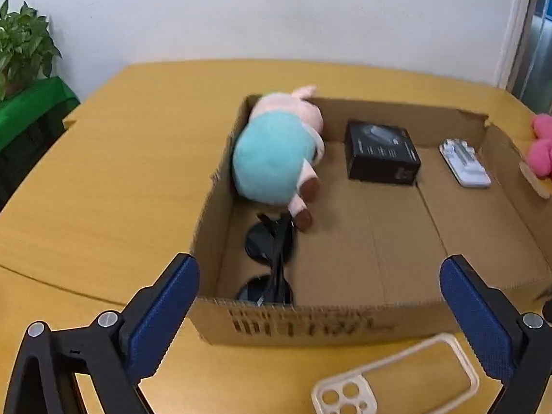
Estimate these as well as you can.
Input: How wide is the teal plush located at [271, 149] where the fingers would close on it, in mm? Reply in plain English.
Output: A grasp on the teal plush located at [271, 149] requires a jaw opening of about 78 millimeters.
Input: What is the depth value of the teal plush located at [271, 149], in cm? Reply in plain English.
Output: Along the camera's viewing axis, the teal plush located at [271, 149] is 31.5 centimeters out.
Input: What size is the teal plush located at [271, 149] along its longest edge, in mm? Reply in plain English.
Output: At its longest, the teal plush located at [271, 149] measures roughly 113 millimeters.
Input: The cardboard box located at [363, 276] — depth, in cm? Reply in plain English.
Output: The camera is separated from the cardboard box located at [363, 276] by 29.9 centimeters.
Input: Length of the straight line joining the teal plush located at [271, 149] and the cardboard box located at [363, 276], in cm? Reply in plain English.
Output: distance from the teal plush located at [271, 149] to the cardboard box located at [363, 276] is roughly 16.6 centimeters
